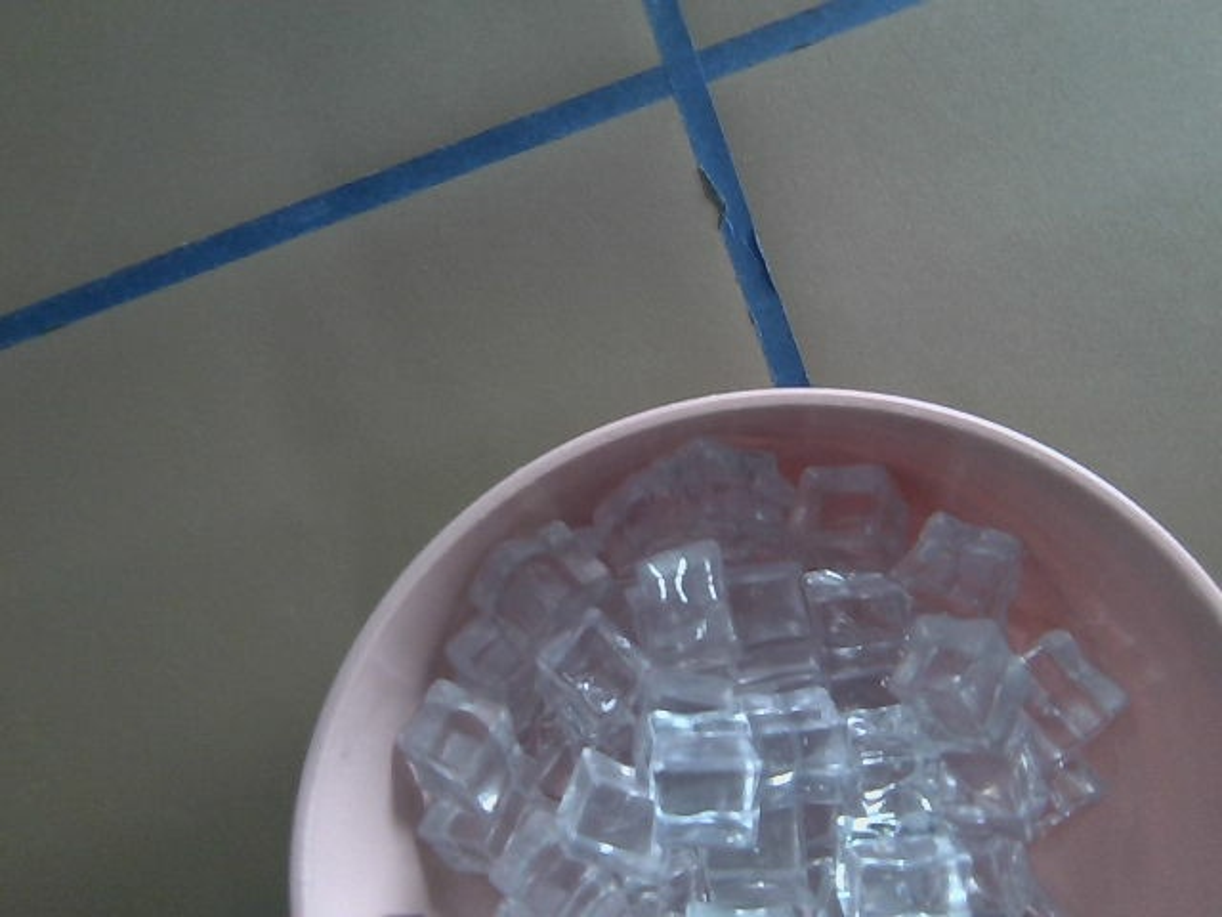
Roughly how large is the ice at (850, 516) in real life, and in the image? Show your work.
Actual size ≈ 2.9 cm
Edges: (791, 515), (905, 518)
Size in pixels = √((905 − 791)² + (518 − 515)²) = 114 px
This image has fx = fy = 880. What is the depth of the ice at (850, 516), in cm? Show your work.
Distance from the camera = focal length × actual size ÷ size in pixels = 880 × 2.9 ÷ 114 = 22.4 cm
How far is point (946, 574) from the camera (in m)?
0.22
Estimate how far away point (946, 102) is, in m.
0.26
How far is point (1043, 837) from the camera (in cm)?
23.3
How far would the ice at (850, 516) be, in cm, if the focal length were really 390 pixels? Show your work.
Distance from the camera = focal length × actual size ÷ size in pixels = 390 × 2.9 ÷ 114 = 9.9 cm
